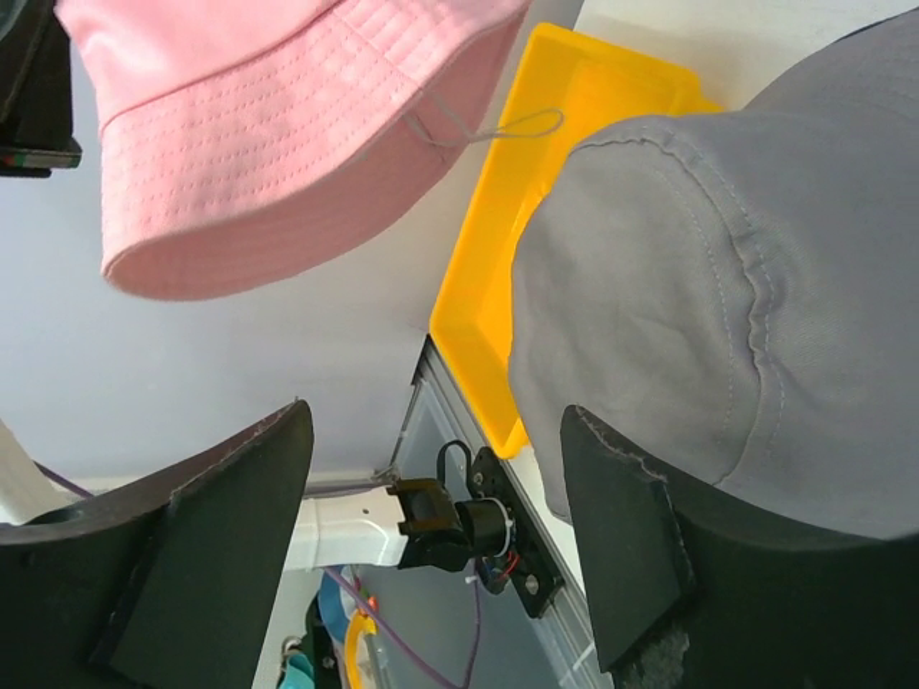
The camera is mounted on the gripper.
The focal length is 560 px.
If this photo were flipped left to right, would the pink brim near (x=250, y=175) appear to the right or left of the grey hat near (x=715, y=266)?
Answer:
right
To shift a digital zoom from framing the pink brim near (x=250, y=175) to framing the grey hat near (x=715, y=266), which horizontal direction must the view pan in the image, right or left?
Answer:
right
